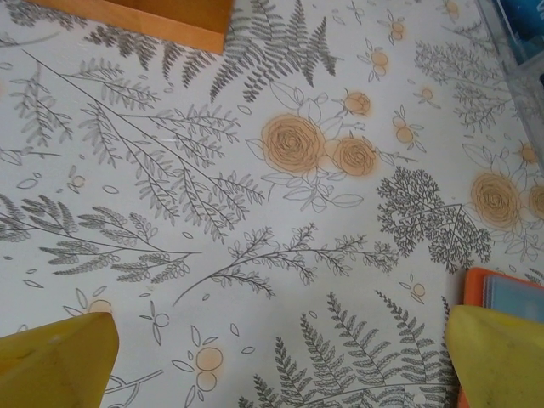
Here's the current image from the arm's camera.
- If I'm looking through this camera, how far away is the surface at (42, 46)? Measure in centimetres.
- about 18.9cm
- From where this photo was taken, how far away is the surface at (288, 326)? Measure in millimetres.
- about 176mm
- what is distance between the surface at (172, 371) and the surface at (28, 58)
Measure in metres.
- about 0.188m
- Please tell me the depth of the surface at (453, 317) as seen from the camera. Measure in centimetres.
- about 9.0cm
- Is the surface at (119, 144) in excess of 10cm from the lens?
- yes
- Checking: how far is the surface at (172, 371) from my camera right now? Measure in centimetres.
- about 15.9cm
